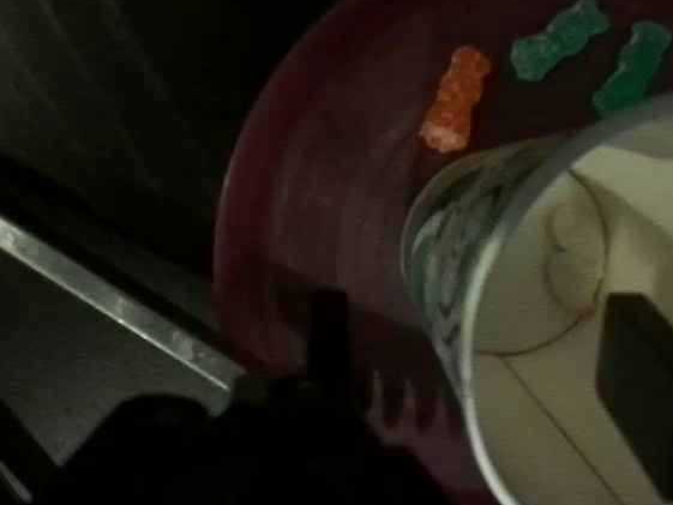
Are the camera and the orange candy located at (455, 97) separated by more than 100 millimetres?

Yes

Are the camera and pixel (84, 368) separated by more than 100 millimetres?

Yes

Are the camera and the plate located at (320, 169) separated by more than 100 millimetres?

Yes

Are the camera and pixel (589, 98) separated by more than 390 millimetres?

No

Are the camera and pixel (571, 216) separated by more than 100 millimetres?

Yes

